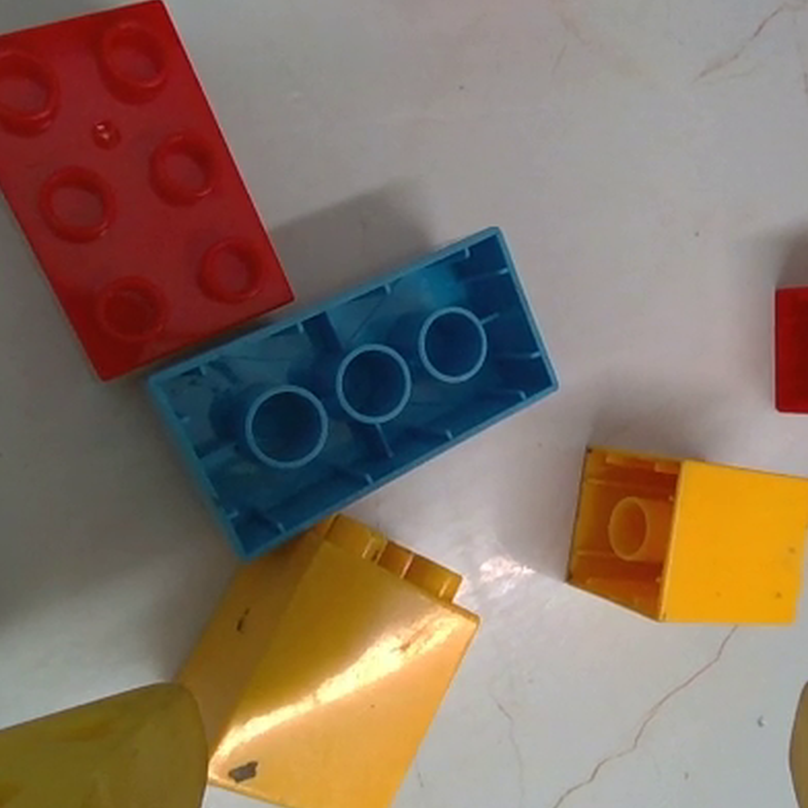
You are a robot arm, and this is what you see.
Operator: Tap the yellow square lego at (691, 534) on its side farthest from the upturned blue lego at (357, 384). Does it scoot right or left as the camera sees it?
Robot: left
Operator: To approach the yellow sloped lego at (330, 670) from the side away from the yellow square lego at (691, 534), do I come in from the left or right, in the camera view?
Robot: left
Operator: If pixels are streamed from the bottom row upward, does the yellow sloped lego at (330, 670) arrive before the upturned blue lego at (357, 384)?
Robot: yes
